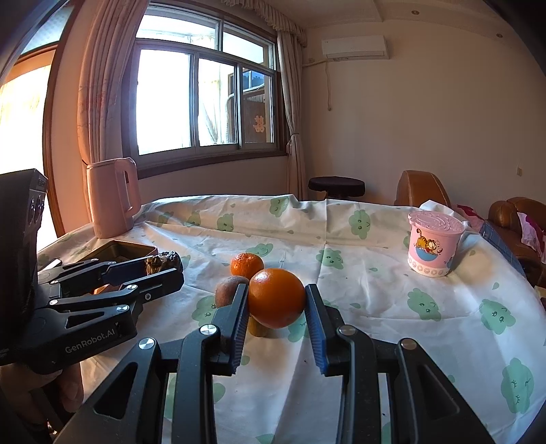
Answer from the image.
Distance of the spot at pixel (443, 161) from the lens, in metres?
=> 1.605 metres
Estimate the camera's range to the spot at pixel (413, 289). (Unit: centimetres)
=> 24.2 centimetres
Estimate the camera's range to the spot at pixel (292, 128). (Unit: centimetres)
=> 215.9 centimetres
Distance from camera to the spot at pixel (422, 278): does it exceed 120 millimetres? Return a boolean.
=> true
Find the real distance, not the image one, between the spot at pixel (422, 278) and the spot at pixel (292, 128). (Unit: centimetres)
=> 229.1 centimetres
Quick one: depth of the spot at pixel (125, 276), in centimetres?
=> 14.6 centimetres
